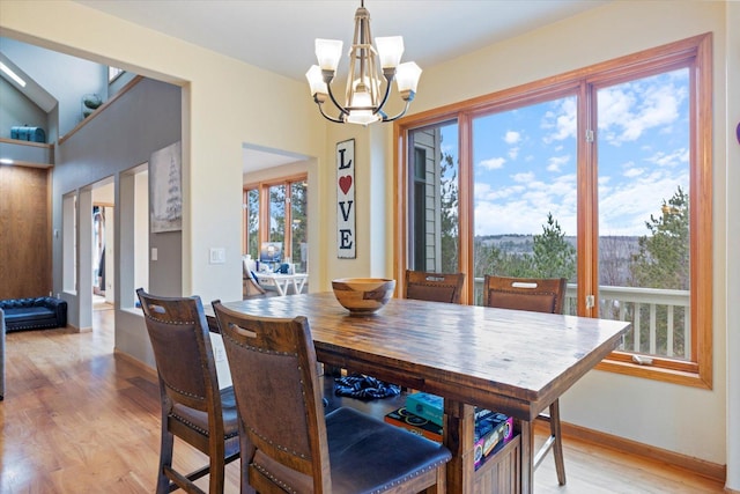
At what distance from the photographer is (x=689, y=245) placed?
228 centimetres

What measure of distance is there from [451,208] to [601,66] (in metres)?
1.42

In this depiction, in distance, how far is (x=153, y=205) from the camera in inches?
151

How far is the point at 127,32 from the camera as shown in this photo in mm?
2703

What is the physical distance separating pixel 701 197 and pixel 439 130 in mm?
1923

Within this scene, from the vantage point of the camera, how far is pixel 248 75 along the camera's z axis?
134 inches

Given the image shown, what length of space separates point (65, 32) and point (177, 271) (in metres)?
1.81

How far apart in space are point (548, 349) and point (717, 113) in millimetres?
1846

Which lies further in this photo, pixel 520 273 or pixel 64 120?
pixel 64 120

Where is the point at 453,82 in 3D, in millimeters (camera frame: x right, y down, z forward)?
(664, -1301, 3240)

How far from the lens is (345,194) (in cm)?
380

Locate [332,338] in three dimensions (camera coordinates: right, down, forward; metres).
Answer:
(-0.13, 0.31, 1.38)

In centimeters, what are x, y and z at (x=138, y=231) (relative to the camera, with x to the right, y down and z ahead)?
(-466, -30, 823)

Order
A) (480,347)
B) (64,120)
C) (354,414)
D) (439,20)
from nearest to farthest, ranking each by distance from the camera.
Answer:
(480,347)
(354,414)
(439,20)
(64,120)

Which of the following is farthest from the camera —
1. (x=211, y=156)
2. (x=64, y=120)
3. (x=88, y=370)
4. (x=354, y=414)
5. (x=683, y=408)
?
(x=64, y=120)

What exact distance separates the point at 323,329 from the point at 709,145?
7.22 feet

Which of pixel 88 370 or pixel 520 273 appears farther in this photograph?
pixel 88 370

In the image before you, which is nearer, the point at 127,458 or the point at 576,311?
the point at 127,458

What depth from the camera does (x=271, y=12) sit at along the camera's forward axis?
101 inches

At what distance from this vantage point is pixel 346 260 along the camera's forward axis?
381cm

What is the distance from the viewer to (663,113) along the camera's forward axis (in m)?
2.40

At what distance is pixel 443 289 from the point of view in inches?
100

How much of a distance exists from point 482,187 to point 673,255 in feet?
4.37
